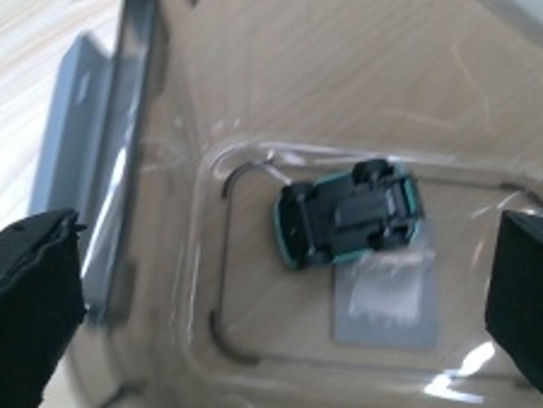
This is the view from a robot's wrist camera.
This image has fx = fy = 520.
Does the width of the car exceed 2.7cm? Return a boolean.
True
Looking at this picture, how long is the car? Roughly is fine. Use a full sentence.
The span of the car along its longest direction is 7cm.
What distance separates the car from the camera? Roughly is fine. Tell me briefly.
The car lies at roughly 23cm from the camera.
